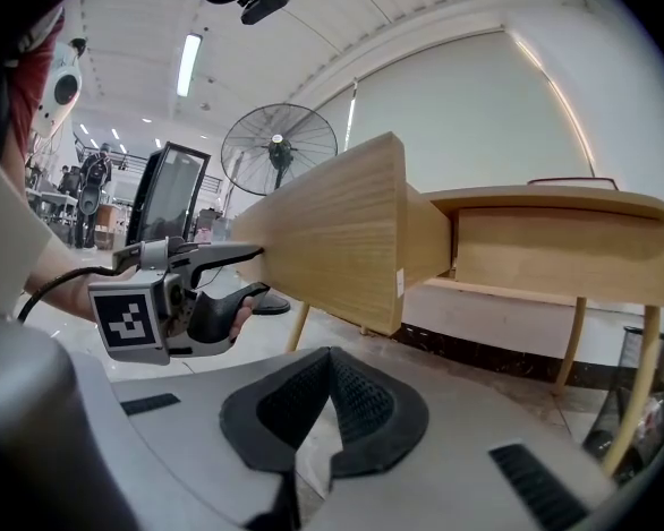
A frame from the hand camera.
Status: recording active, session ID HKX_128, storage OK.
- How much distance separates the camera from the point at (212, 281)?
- The point at (212, 281) is at a depth of 162.3 centimeters.
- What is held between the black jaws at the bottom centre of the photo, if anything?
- Nothing is held between those jaws.
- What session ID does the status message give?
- HKX_128
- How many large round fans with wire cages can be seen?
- Just one
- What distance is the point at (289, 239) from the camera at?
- Measured from the camera, the point at (289, 239) is 16.2 centimeters away.
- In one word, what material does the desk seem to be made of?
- Wood
